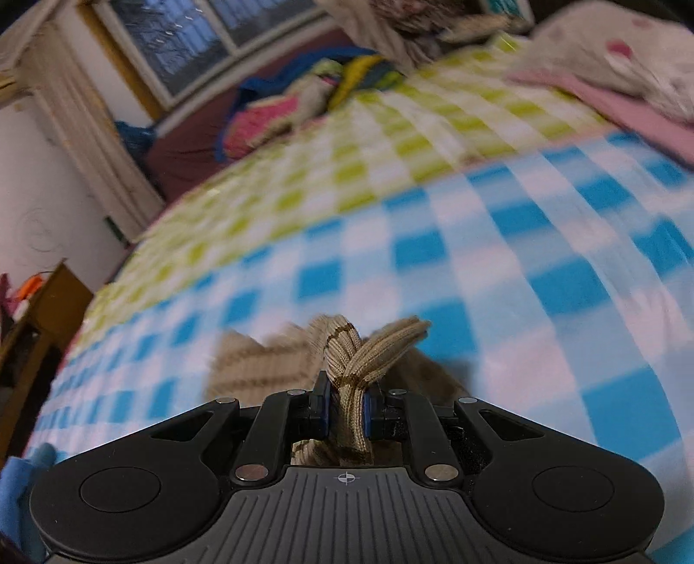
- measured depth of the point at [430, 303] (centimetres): 26.2
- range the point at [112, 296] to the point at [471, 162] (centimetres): 98.5
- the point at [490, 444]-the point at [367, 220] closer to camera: point at [490, 444]
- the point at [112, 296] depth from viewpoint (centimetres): 79.3
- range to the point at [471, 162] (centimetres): 37.7
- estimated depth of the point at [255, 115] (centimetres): 139.8
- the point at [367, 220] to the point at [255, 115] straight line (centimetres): 140.4
